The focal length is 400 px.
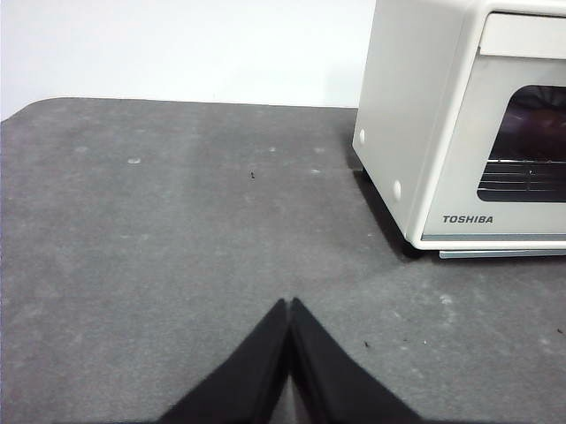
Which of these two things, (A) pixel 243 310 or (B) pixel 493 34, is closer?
(B) pixel 493 34

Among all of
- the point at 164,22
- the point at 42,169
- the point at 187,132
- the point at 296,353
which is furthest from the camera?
the point at 164,22

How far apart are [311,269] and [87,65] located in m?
0.551

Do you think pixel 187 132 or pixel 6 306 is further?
pixel 187 132

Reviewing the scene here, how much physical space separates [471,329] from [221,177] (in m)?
0.304

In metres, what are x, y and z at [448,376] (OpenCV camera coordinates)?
(0.101, 0.104, 0.256)

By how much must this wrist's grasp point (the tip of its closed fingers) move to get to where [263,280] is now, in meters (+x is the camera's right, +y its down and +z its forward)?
(-0.022, 0.025, 0.198)

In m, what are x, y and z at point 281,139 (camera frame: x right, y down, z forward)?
(-0.012, -0.107, 0.585)

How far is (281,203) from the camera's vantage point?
42.7cm

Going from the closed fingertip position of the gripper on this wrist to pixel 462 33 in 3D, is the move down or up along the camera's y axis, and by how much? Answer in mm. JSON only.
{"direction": "up", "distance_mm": 139}

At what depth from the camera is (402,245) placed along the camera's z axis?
375mm

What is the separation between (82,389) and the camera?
0.761 feet

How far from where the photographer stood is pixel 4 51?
62.9 cm

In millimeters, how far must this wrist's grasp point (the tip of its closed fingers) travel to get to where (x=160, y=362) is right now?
164

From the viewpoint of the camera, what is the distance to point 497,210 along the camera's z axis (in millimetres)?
316

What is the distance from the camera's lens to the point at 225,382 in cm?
7.8

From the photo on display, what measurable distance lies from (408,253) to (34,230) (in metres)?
0.334

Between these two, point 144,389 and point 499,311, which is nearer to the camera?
point 144,389

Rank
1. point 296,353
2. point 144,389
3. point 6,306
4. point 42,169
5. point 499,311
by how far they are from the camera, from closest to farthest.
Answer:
point 296,353 < point 144,389 < point 6,306 < point 499,311 < point 42,169

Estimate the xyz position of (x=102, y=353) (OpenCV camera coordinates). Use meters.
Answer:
(-0.118, 0.089, 0.254)

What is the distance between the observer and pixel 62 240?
1.142 ft

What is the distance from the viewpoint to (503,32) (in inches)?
9.35

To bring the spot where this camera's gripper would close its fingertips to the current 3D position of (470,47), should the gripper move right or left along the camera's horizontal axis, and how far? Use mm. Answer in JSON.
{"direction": "right", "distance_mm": 107}

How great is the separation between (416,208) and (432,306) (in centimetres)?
7.6

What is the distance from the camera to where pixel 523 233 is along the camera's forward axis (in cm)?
33.2

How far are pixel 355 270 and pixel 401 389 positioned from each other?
0.111 metres

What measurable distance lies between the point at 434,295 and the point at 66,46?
0.653m
